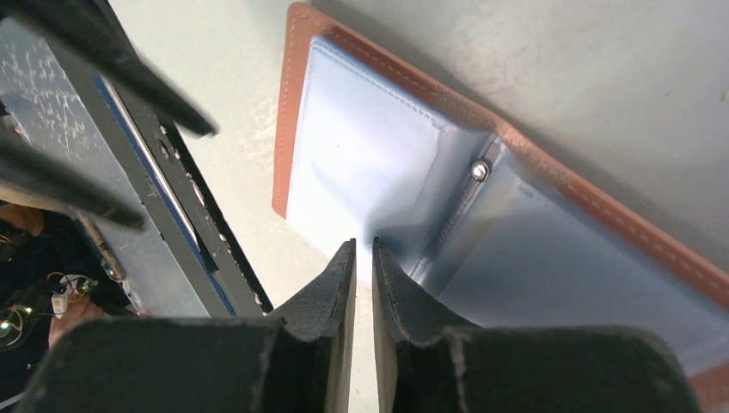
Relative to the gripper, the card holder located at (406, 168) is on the right.
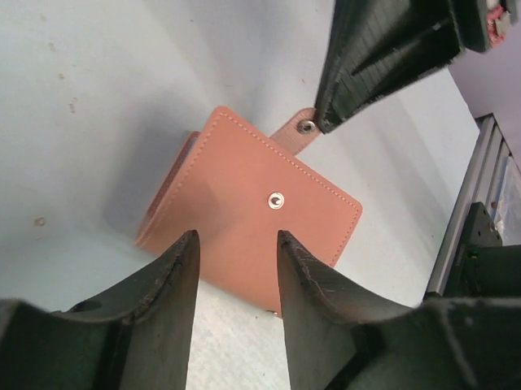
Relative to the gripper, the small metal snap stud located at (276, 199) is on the right.
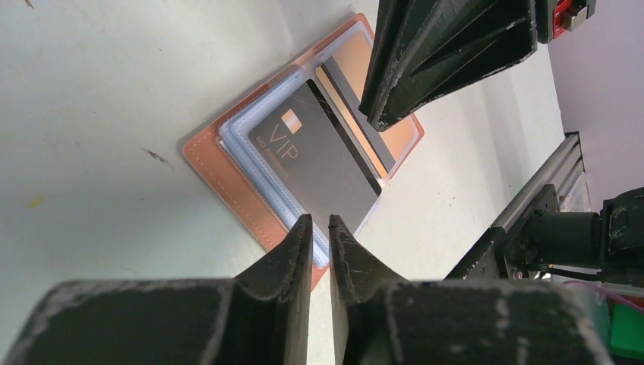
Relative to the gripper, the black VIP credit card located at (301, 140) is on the left.
